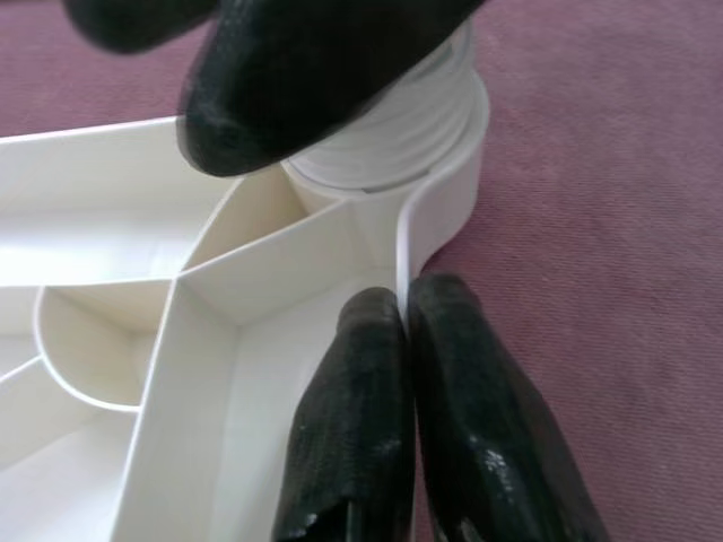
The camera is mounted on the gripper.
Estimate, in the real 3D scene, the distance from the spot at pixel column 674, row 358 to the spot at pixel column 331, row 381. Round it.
roughly 4 inches
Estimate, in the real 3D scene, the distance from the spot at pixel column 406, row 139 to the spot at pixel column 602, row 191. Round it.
roughly 4 inches
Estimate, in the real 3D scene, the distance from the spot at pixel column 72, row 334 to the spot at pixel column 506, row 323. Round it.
roughly 6 inches
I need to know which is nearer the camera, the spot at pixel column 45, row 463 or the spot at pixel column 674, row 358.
The spot at pixel column 674, row 358 is closer to the camera.
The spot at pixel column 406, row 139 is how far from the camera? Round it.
It's about 4 inches away.
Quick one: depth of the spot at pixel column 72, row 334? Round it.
Approximately 6 inches.
